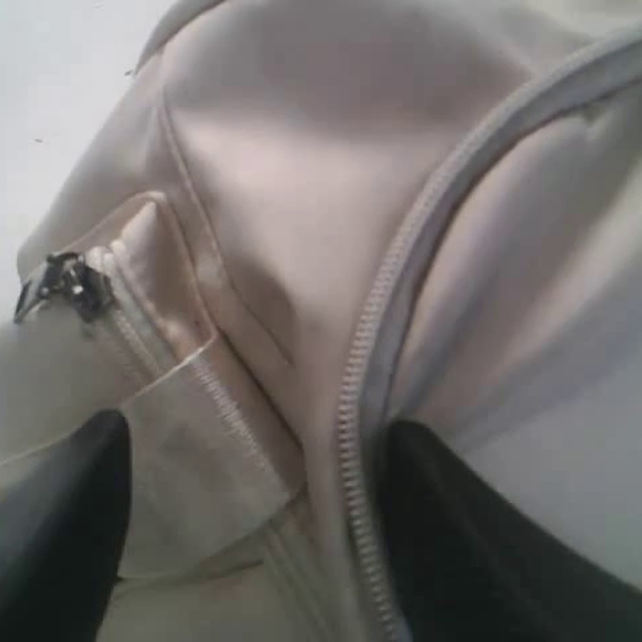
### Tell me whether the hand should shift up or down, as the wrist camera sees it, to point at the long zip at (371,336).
up

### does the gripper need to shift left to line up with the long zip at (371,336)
no

